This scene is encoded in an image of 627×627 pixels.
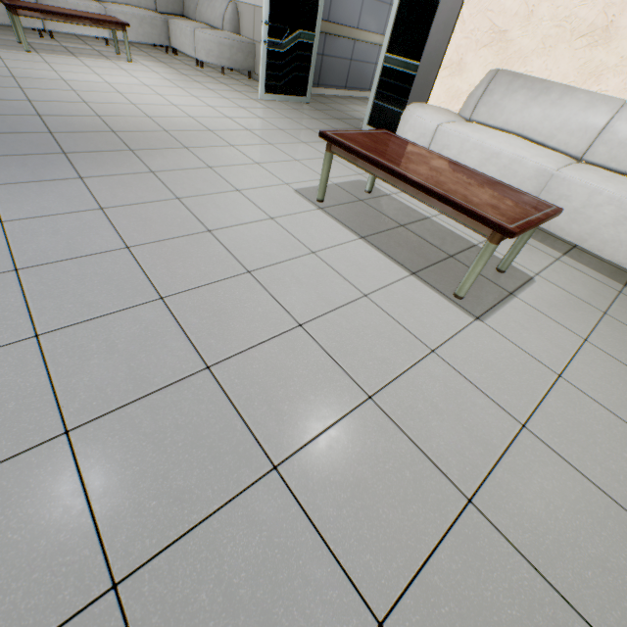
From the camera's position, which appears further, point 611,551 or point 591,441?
point 591,441

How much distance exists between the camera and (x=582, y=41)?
9.47 feet

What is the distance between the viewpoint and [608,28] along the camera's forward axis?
2.74 meters

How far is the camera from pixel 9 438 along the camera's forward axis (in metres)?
1.01

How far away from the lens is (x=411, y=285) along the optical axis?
2.05 m

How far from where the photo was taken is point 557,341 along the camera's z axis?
1.90m

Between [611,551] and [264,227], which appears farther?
[264,227]

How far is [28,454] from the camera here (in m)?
0.99

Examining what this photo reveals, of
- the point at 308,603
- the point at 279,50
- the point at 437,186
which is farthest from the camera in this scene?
the point at 279,50

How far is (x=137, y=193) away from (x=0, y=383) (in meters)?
1.62

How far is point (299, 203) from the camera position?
2.65m

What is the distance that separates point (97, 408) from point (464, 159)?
3574mm

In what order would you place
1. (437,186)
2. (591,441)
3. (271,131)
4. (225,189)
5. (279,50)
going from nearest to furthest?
(591,441) → (437,186) → (225,189) → (271,131) → (279,50)

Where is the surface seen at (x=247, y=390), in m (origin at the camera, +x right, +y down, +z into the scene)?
(-0.27, 0.32, 1.29)

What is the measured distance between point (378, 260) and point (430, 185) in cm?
56

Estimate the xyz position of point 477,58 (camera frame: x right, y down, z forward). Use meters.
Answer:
(1.84, -2.87, 3.52)

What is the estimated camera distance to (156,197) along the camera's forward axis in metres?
2.29

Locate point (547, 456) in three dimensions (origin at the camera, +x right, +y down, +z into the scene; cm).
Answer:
(98, 60, 131)

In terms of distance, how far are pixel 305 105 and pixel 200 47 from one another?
2.58 m

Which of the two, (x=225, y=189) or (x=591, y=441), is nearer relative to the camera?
(x=591, y=441)

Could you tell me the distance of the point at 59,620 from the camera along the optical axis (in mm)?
751

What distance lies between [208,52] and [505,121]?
5.78m

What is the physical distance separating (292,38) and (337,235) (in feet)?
15.0
